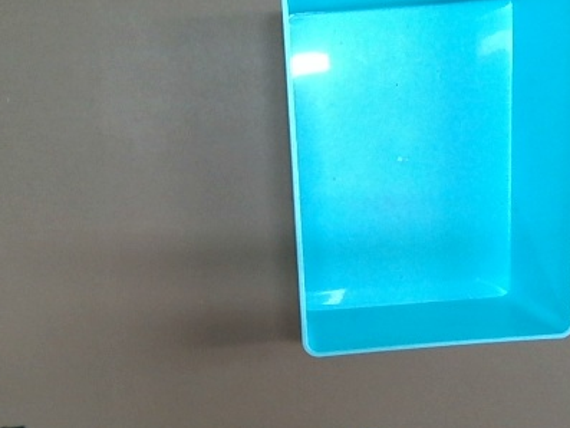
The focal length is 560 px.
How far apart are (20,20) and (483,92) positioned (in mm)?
454

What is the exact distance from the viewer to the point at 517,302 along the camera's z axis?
57.0 cm

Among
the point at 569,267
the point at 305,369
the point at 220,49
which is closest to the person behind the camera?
the point at 569,267

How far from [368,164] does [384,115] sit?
1.95 inches

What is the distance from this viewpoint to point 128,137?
543 millimetres

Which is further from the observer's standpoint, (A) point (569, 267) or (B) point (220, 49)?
(B) point (220, 49)

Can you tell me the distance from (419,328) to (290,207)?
0.169m

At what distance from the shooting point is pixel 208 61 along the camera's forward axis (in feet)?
1.776

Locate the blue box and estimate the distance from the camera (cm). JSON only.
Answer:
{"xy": [546, 141], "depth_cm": 52.9}

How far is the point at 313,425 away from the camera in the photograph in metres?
0.594

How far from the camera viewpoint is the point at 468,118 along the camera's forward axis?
22.42 inches

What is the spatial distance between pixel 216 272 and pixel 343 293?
13.4 cm

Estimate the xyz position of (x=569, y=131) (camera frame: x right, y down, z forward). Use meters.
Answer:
(0.241, -0.069, 0.499)

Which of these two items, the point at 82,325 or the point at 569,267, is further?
the point at 82,325

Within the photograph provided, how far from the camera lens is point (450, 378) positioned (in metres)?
0.600

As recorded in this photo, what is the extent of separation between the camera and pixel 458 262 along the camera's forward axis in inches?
23.06

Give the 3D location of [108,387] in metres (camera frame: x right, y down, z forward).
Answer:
(-0.189, 0.185, 0.570)

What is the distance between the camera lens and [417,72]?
560mm
